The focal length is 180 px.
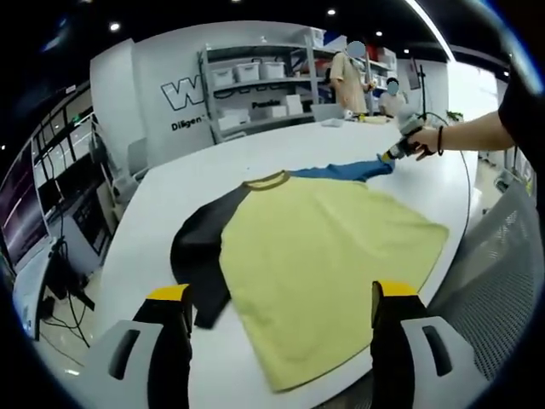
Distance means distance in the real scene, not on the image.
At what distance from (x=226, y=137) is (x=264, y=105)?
1.129 meters

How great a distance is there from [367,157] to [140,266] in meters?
0.722

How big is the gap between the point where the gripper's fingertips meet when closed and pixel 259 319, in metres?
0.103

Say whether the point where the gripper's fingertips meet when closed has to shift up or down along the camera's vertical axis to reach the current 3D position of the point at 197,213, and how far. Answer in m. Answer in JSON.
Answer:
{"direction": "up", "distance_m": 0.032}

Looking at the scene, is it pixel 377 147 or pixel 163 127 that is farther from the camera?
pixel 163 127

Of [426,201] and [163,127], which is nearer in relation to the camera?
[426,201]

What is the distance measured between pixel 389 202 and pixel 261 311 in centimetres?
32.2

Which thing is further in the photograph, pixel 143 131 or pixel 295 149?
pixel 143 131

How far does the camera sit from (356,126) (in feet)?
3.544

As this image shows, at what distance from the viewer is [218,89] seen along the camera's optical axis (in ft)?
5.555

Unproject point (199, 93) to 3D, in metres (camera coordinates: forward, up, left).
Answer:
(2.083, 1.603, 1.102)

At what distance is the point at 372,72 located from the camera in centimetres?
310.2

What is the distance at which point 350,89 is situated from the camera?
137.6 cm

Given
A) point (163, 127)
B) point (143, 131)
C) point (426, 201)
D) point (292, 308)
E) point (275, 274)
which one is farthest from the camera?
point (163, 127)

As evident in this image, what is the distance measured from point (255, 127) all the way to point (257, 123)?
0.404 meters

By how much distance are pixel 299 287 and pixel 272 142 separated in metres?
0.771

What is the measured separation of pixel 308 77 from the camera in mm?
2117

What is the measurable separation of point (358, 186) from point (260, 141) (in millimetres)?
651

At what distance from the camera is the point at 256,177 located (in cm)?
52.3

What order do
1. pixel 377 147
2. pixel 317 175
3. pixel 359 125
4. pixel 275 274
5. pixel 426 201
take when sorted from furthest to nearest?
pixel 359 125 → pixel 377 147 → pixel 317 175 → pixel 426 201 → pixel 275 274

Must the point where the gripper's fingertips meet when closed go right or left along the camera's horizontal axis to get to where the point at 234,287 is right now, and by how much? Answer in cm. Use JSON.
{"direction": "left", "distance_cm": 5.2}

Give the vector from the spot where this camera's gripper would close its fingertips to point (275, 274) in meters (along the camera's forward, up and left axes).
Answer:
(0.109, -0.045, -0.002)

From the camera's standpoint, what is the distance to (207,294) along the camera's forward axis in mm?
211

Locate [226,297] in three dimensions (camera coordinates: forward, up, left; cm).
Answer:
(21.0, -12.3, 6.5)

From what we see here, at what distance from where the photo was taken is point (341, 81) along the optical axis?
1.365 metres

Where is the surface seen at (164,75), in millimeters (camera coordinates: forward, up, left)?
(1693, 1823, 1572)

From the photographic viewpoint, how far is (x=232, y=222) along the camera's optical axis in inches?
13.48
